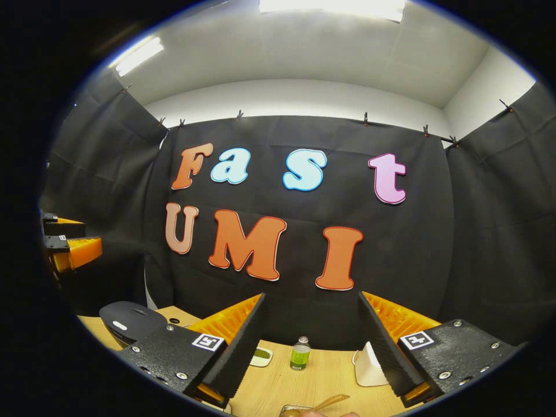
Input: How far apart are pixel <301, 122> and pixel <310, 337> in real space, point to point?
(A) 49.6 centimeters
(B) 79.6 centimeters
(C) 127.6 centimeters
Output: (C)
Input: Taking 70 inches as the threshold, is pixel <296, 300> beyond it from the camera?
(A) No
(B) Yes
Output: (A)
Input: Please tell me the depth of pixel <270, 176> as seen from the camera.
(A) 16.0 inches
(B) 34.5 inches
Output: (B)
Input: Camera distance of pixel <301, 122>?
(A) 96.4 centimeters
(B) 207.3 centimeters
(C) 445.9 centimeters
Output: (A)
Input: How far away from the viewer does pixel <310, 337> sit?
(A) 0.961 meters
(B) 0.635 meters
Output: (B)
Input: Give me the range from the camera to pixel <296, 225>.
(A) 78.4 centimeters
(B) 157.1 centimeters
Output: (A)
